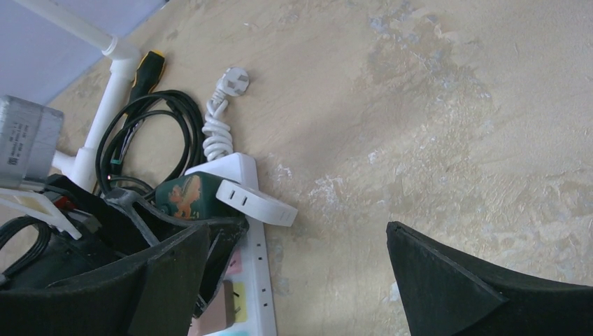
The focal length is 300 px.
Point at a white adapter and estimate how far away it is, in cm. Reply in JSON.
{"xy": [241, 197], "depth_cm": 23.5}
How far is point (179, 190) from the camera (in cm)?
25.5
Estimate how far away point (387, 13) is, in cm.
30.7
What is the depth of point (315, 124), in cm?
31.6
